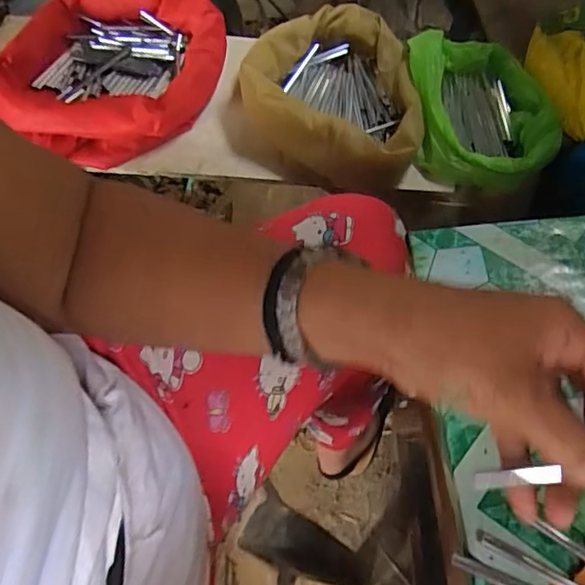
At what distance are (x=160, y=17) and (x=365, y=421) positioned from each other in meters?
0.568

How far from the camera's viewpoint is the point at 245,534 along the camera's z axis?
1.803 ft

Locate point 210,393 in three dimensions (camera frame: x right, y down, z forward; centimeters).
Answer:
(-5.7, 7.4, 47.4)

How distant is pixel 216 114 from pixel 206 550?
478mm

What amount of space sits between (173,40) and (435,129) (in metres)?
0.359

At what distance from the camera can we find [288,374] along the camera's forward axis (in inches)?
19.11

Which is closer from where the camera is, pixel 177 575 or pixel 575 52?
pixel 177 575

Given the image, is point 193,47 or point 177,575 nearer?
point 177,575

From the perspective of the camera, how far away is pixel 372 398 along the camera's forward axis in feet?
2.084

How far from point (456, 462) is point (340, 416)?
0.324 m

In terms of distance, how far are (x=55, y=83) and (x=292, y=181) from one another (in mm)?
324

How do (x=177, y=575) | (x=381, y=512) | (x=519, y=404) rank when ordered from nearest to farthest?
(x=519, y=404) < (x=177, y=575) < (x=381, y=512)

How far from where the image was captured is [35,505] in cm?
26.0

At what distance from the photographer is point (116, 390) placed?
42.4 centimetres

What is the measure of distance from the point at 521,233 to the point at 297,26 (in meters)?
0.426

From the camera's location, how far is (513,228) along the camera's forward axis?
411 mm

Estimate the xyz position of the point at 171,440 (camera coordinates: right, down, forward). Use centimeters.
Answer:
(-7.8, 9.9, 43.9)

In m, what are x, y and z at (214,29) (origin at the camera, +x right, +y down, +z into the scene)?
(-0.092, -0.327, 0.682)

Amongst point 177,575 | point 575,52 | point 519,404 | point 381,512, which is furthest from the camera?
point 381,512

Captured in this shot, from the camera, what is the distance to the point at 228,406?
1.564 ft

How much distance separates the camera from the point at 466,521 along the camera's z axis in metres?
0.332

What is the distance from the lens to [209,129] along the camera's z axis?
2.234ft
